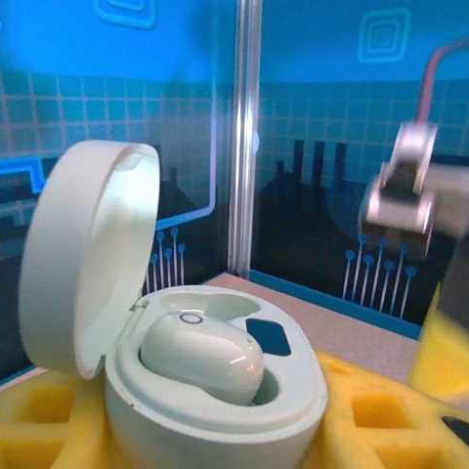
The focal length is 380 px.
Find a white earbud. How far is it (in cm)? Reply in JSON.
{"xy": [204, 357], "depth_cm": 5.9}
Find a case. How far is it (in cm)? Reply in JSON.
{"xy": [209, 422], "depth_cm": 5.1}
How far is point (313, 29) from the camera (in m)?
0.676
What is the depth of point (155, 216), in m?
0.099
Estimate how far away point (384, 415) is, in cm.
6.6
